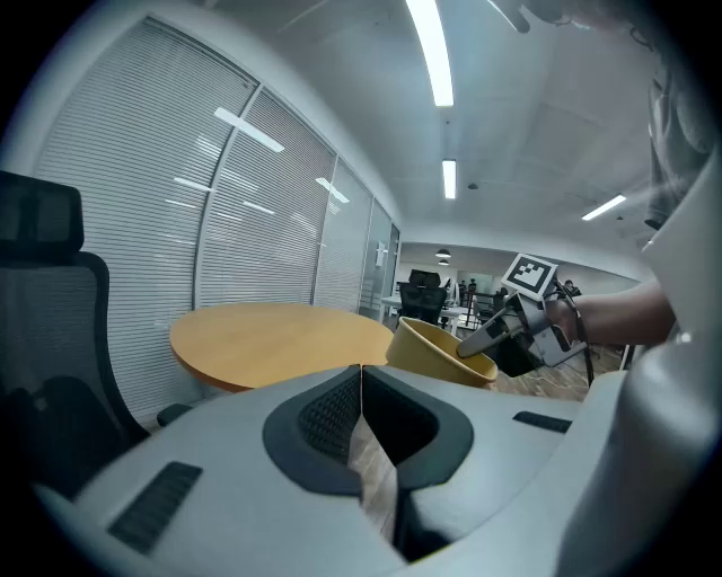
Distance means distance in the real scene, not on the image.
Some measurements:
Now find how far point column 352, row 311 is from point column 437, row 205. A rough figure will do. Tell me briefly. Answer: That's roughly 3.5 metres.
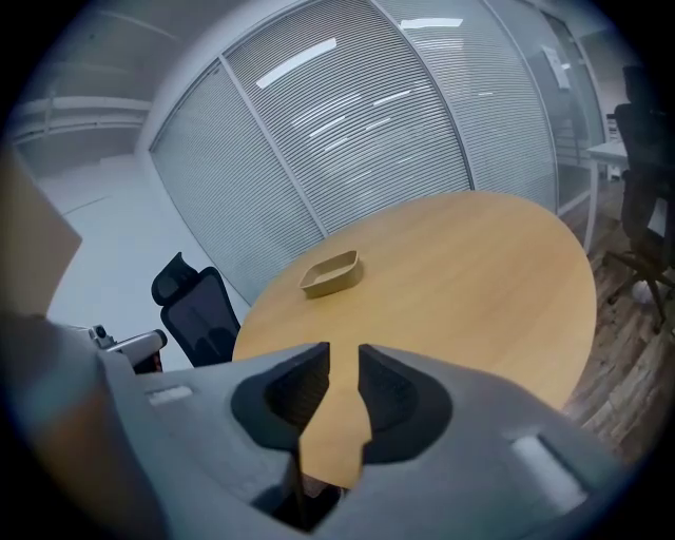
Now find how far point column 315, row 168 is from point column 389, row 201. A rough figure will do. Tell me briefly. Answer: That's roughly 0.5 metres.
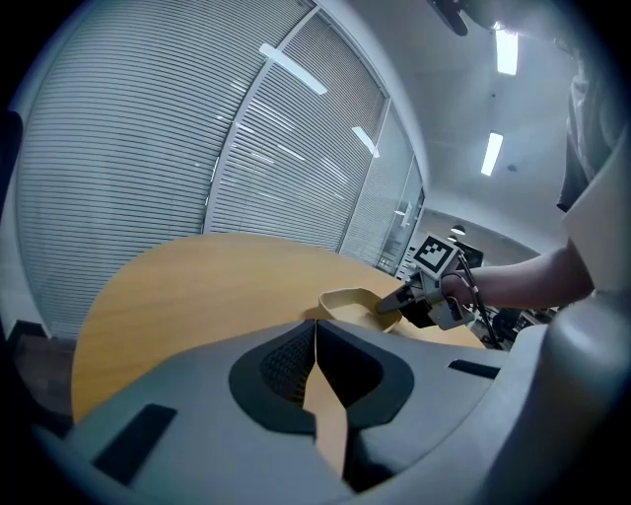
Now find how far point column 196, row 185 is from point column 285, row 181. A rough figure will do. Tell me briefly. Answer: That's roughly 0.5 metres.
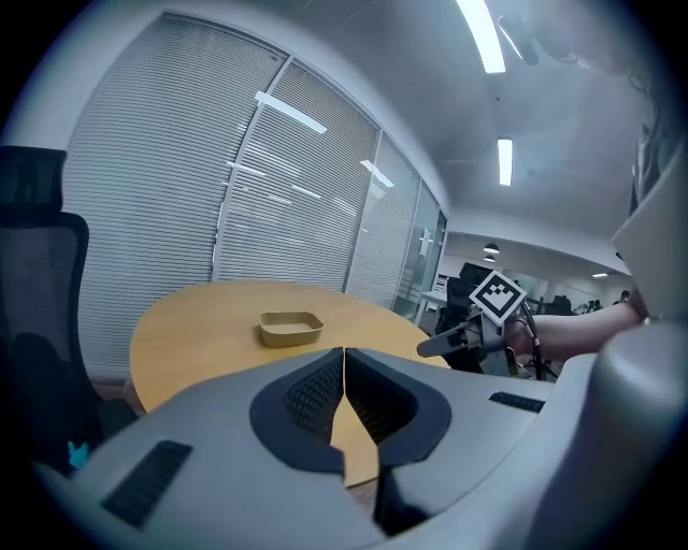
Now find how far point column 446, row 160 is from point column 412, row 301. A rough figure will do. Tell me briefly. Answer: That's roughly 3.0 metres.
